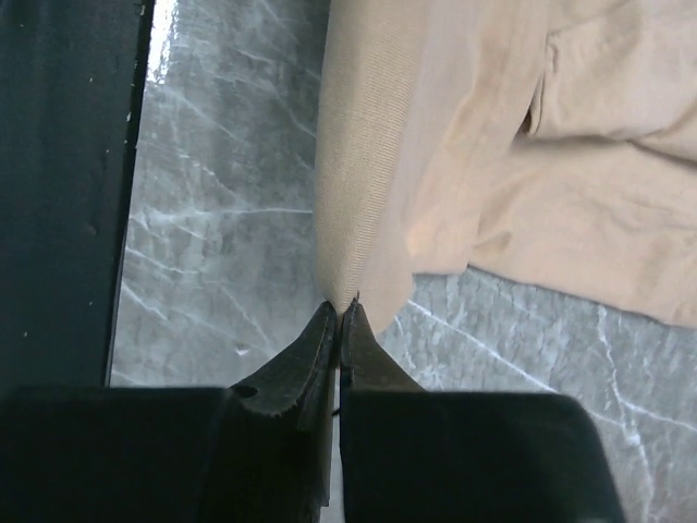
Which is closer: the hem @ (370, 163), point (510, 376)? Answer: The hem @ (370, 163) is closer to the camera.
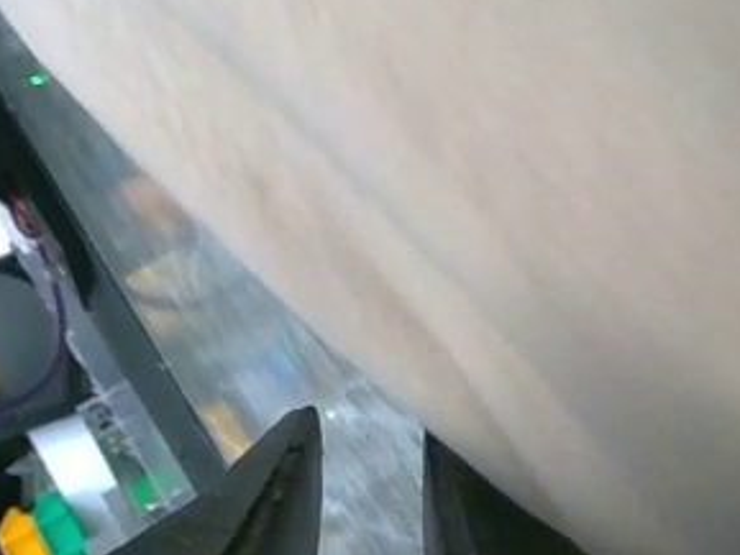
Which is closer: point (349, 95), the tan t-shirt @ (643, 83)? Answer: The tan t-shirt @ (643, 83) is closer to the camera.
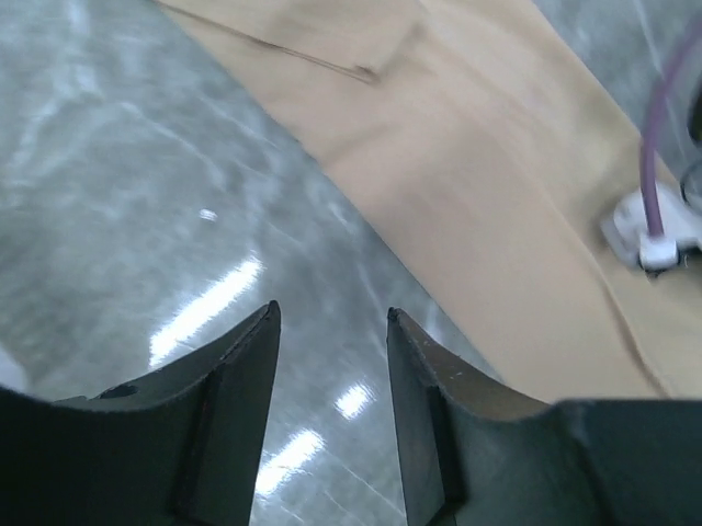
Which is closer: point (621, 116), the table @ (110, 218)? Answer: The table @ (110, 218) is closer to the camera.
